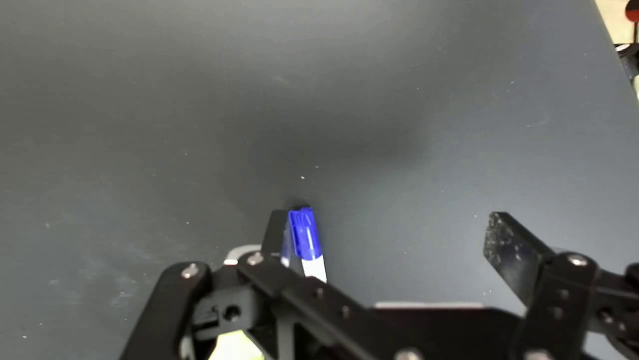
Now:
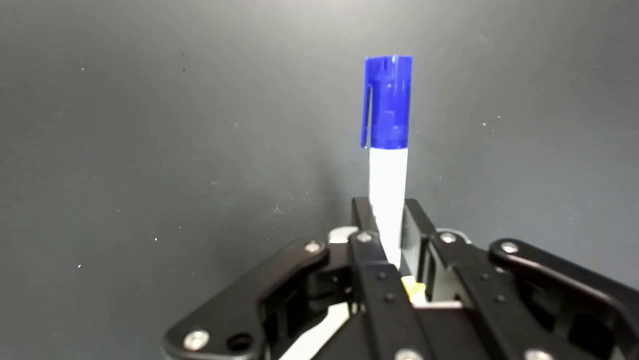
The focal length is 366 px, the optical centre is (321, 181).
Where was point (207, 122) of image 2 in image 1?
[20, 228]
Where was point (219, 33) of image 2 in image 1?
out of view
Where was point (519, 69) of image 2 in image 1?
[328, 112]
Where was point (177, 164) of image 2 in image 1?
[11, 272]
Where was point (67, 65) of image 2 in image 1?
out of view
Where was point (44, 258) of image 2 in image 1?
out of view
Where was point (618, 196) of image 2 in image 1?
[448, 225]
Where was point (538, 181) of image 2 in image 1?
[368, 225]
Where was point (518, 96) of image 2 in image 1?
[332, 143]
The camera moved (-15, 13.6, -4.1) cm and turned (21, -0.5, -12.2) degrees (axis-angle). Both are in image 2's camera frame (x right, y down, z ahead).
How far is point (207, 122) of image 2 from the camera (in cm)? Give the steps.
Same point in image 1: (20, 228)
Lens distortion: small
With the camera's turn undone = (20, 228) rotated by (-21, 0.5, 12.2) degrees = (-19, 301)
Disparity in x = -19 - 207 = -226 px
Pixels from centre = -19 - 321 = -340 px
Depth = (focal length × move right - pixels from centre × move ahead) / disparity = (366 × (-15) - (-340) × (-4.1)) / (-226) = (-5490 - 1394) / (-226) = -6884 / (-226) = 30.5 cm
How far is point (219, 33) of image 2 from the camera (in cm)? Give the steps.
Same point in image 1: out of view, so can't triangulate
Depth by eye ≈ 30.8 cm
